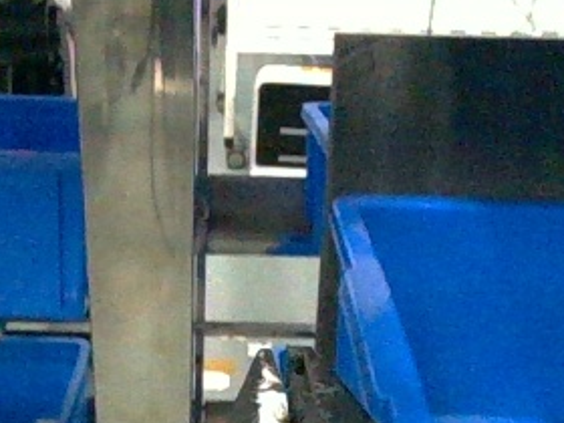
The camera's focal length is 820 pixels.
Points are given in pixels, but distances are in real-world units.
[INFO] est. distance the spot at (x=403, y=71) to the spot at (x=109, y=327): 0.32m
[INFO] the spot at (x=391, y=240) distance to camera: 0.56m
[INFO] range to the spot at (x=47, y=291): 0.76m
